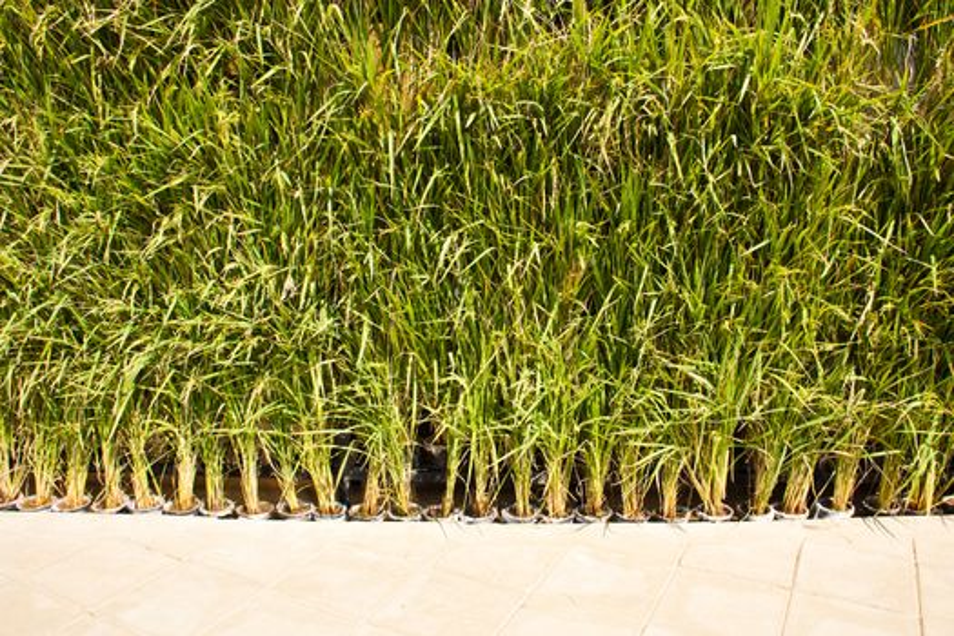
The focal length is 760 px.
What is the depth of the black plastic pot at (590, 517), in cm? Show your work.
Edge pixels: (573, 518), (611, 516)
Actual size ≈ 12.3 cm
Size in the image = sqrt((611 - 573)^2 + (518 - 516)^2) = 38 px
Depth = focal length * actual size / size in the image = 760 * 12.3 / 38 = 246.0 cm
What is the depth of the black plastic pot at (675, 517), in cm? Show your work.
Edge pixels: (655, 516), (691, 516)
Actual size ≈ 11.3 cm
Size in the image = 691 - 655 = 36 px
Depth = focal length * actual size / size in the image = 760 * 11.3 / 36 = 238.6 cm
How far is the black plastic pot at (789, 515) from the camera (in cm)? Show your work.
Edge pixels: (773, 512), (809, 512)
Actual size ≈ 11.4 cm
Size in the image = 809 - 773 = 36 px
Depth = focal length * actual size / size in the image = 760 * 11.4 / 36 = 240.7 cm
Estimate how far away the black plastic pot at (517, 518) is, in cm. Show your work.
Edge pixels: (499, 513), (537, 520)
Actual size ≈ 12.5 cm
Size in the image = sqrt((537 - 499)^2 + (520 - 513)^2) = 39 px
Depth = focal length * actual size / size in the image = 760 * 12.5 / 39 = 243.6 cm
